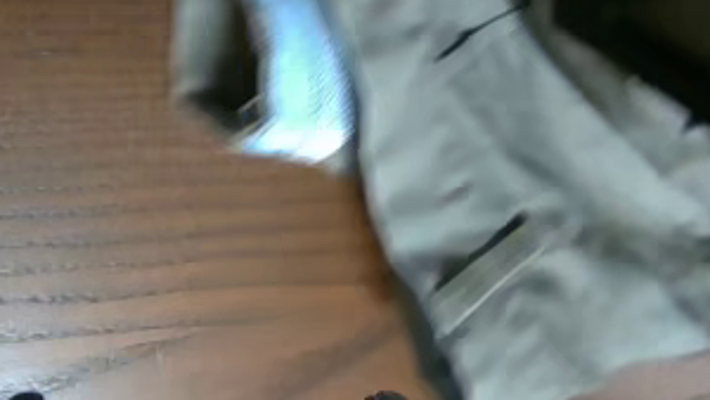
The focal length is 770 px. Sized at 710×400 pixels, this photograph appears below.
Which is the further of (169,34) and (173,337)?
(173,337)

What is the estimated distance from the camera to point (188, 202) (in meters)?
0.22

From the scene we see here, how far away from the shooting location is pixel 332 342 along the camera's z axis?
0.842 ft

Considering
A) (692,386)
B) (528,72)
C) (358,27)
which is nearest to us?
(358,27)

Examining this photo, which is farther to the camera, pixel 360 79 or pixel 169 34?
pixel 360 79

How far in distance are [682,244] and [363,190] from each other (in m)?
0.13

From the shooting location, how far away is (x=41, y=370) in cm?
20.1

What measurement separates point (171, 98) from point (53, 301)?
64 millimetres

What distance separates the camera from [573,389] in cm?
30.5

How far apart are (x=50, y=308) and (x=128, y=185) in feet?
0.13

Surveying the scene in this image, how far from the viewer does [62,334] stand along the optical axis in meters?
0.20

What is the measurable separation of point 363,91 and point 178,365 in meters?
0.10

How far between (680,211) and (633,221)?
0.02m

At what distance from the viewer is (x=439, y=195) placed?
0.26 m

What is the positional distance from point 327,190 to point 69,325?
88 millimetres

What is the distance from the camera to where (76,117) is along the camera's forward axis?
0.19 m

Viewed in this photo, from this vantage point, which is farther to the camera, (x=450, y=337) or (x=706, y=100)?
(x=450, y=337)

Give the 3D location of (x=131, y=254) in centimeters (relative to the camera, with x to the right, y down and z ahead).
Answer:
(-6.3, 1.5, 21.0)

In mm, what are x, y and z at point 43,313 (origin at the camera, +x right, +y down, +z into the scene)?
(-84, 31, 199)

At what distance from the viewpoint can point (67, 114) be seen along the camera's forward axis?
191 mm

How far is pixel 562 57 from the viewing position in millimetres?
268

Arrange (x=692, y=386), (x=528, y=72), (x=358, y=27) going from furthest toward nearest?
(x=692, y=386) > (x=528, y=72) > (x=358, y=27)

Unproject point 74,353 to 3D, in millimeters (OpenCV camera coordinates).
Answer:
(-78, 43, 206)
